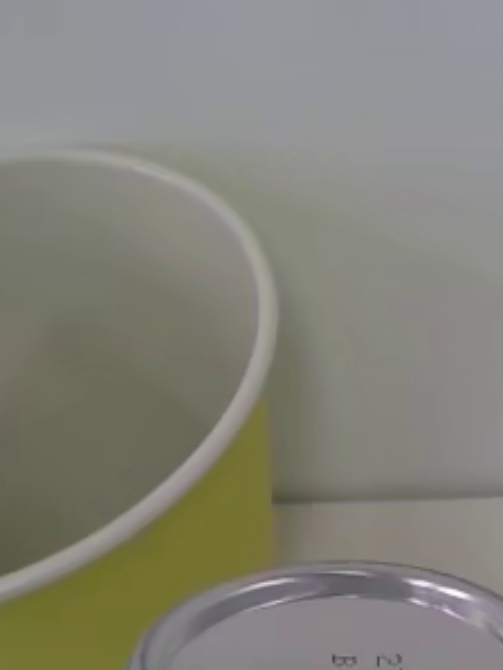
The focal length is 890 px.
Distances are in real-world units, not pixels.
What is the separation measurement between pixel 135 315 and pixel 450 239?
0.455 ft

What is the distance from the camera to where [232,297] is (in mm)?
328

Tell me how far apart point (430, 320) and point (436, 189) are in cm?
7.1

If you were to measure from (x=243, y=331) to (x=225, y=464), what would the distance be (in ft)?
0.250

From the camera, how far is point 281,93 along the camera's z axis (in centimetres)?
34.1

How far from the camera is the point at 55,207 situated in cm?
36.8

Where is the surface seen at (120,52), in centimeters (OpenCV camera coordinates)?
(-4.5, -9.8, 33.5)

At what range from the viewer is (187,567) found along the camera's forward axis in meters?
0.266

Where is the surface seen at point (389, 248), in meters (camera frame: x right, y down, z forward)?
(0.060, -0.036, 0.386)

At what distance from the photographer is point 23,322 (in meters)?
0.408

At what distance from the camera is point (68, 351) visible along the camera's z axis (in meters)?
0.421

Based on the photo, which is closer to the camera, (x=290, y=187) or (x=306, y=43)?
(x=306, y=43)

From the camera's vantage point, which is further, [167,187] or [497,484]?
[497,484]

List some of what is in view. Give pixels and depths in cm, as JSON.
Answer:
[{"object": "light green bin", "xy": [12, 489], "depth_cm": 44.9}]

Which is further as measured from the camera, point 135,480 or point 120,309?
point 135,480

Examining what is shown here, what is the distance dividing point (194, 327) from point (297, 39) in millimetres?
117

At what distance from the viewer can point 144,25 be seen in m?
0.328

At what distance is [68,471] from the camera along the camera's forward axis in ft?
1.521
